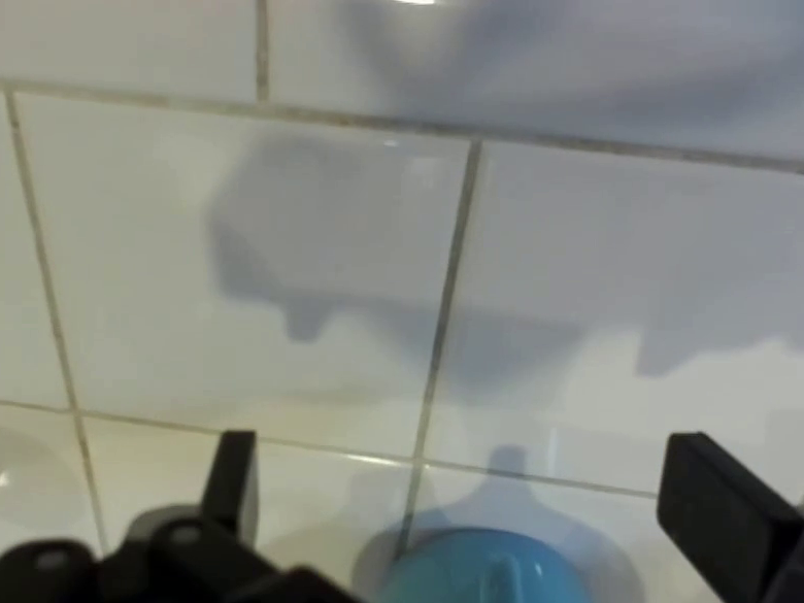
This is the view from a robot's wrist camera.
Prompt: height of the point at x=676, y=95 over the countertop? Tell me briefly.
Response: It's 0.0 cm up.

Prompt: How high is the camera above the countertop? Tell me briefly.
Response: It's 16.9 cm up.

